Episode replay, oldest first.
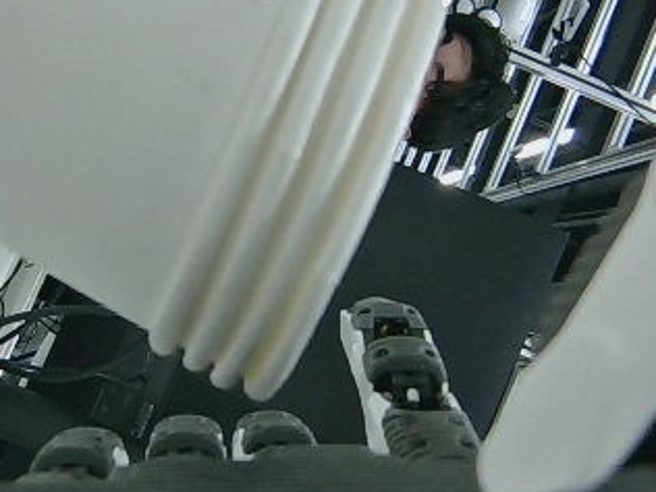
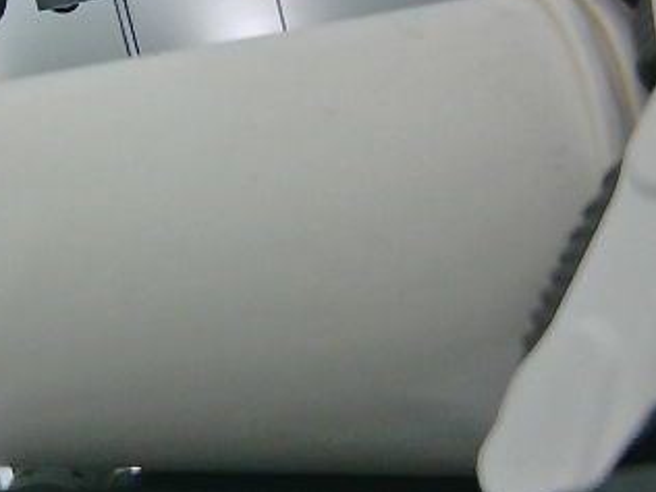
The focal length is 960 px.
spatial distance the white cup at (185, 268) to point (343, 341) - 2 centimetres.
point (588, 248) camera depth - 10 centimetres.
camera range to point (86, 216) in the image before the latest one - 14 centimetres.
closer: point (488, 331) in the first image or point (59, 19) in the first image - Point (59, 19) in the first image.
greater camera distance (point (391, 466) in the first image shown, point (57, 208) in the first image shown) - Point (57, 208) in the first image shown.
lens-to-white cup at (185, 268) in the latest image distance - 11 centimetres.
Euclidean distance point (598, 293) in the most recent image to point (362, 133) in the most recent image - 3 centimetres.
